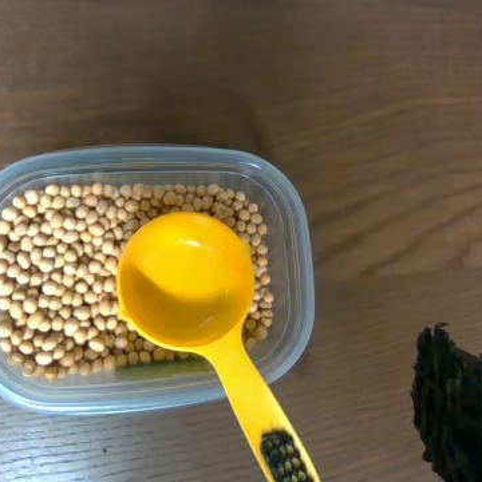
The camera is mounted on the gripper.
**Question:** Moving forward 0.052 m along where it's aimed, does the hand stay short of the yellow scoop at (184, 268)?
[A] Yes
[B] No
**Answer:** A

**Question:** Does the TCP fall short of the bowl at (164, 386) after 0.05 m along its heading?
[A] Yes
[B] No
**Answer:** A

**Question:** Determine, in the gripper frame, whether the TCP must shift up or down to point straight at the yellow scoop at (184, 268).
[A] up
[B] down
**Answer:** B

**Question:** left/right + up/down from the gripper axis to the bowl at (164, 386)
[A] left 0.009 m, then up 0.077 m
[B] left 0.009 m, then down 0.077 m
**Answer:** B

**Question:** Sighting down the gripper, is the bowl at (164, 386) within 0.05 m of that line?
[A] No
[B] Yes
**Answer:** A

